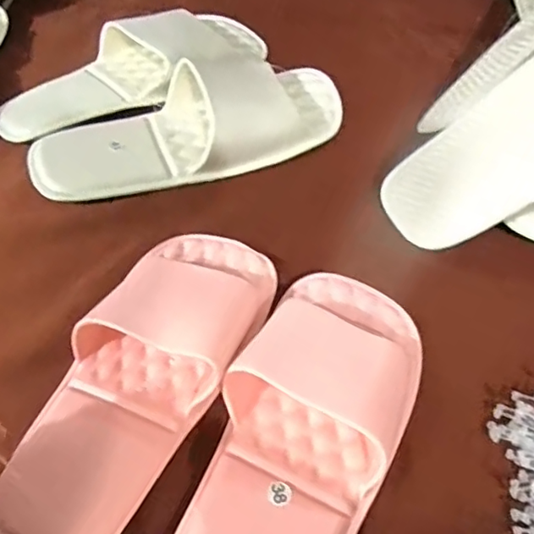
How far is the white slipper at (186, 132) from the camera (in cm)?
46.7
